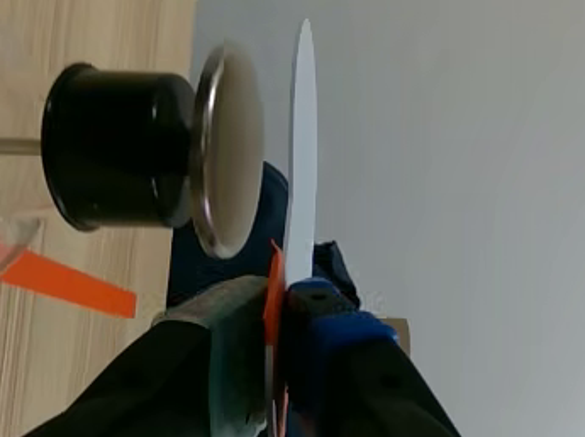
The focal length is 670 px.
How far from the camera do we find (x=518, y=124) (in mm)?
988

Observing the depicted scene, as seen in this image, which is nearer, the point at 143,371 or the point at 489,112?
the point at 143,371

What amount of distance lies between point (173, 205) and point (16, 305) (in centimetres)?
22.3

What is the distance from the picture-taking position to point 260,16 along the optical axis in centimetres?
99.4

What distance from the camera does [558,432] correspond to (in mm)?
1224

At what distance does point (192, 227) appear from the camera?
60.2cm

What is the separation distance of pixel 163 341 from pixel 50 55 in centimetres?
31.8

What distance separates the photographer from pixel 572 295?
1.086 m

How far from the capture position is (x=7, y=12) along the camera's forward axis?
0.335 metres

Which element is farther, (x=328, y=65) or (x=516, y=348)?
(x=516, y=348)

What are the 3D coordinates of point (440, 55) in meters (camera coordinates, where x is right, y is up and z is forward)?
(0.214, 0.235, 0.971)

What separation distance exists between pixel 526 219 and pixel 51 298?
0.843 metres

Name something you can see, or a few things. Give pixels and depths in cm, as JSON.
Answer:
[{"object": "metal cap", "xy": [224, 148], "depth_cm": 14.3}]

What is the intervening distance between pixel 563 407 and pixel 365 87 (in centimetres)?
70.9

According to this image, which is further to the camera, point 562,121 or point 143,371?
point 562,121

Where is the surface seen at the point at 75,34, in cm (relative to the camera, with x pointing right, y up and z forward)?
(-12.3, 10.4, 40.0)

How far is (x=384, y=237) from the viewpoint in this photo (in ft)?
3.630

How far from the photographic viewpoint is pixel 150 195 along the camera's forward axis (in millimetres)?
149
